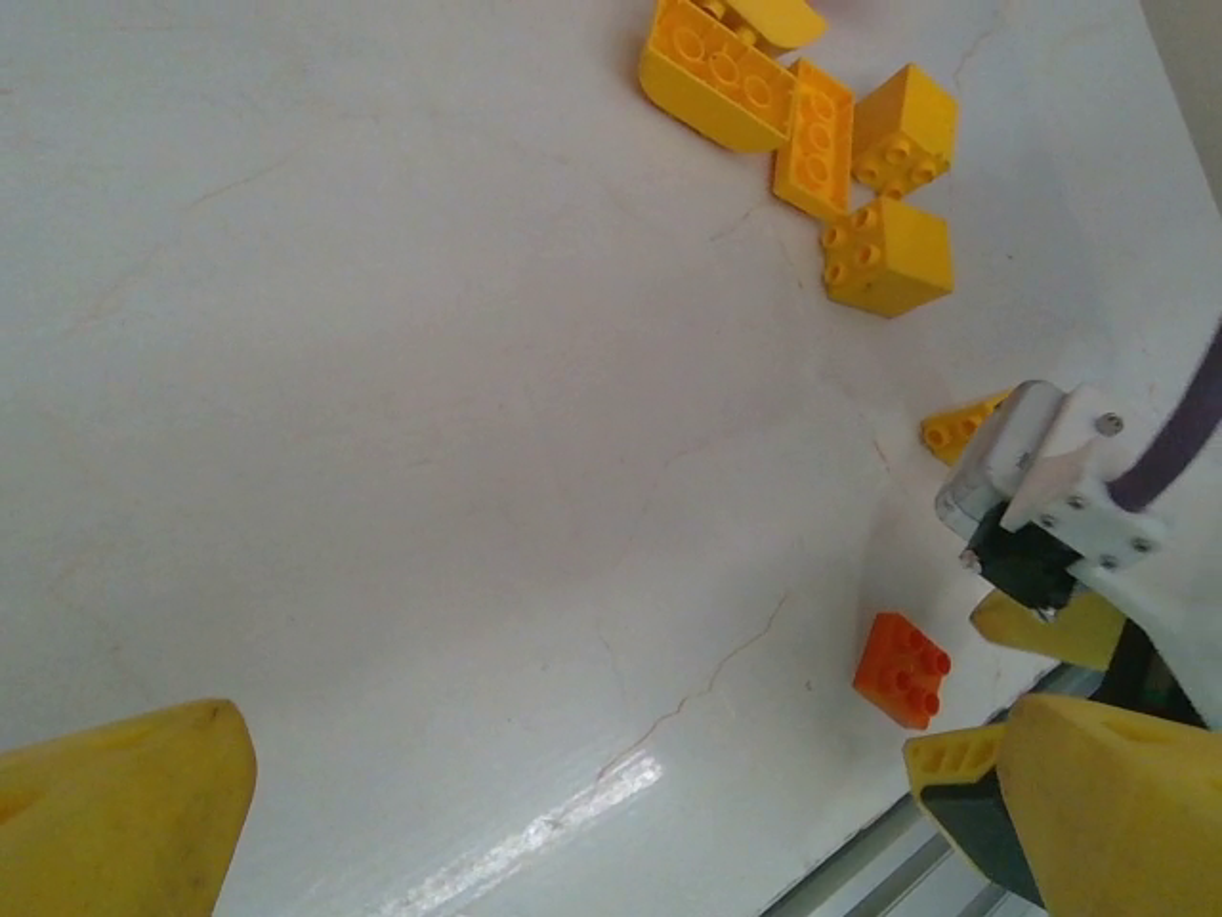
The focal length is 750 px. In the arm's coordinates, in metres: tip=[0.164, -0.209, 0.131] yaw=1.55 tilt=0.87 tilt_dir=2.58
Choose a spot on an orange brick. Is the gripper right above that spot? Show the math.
Orange brick: at (902, 669)
Spot straight below the gripper: (385, 700)
Gap right in the image ≈ 0.179 m
Gap up in the image ≈ 0.006 m
Image right, in the arm's axes = (cos(yaw), sin(yaw)) = (cos(1.55), sin(1.55)) = (0.021, 1.000)
Image up, in the arm's axes = (-sin(yaw), cos(yaw)) = (-1.000, 0.021)
Move = gap right · image right + gap up · image up = 0.179 · (0.021, 1.000) + 0.006 · (-1.000, 0.021) = (-0.002, 0.179) m
Goal = tip + move = (0.164, -0.209) + (-0.002, 0.179) = (0.162, -0.030) m
Length of the move = √((-0.002)² + 0.179²) = 0.179 m
Lined up (within 0.02 m)? 0.179 ≥ 0.02, so no
